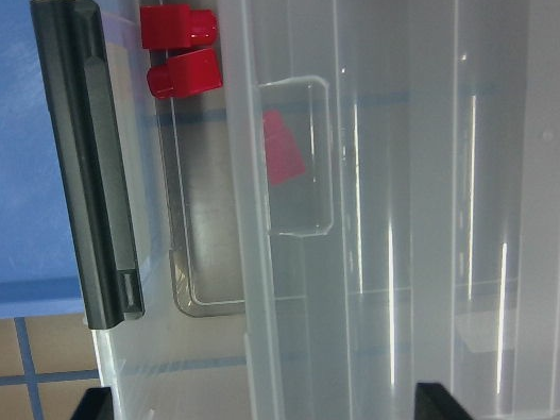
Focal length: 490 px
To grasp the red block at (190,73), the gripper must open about 3.1 cm.
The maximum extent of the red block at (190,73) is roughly 5.7 cm.
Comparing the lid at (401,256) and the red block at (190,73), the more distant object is the lid.
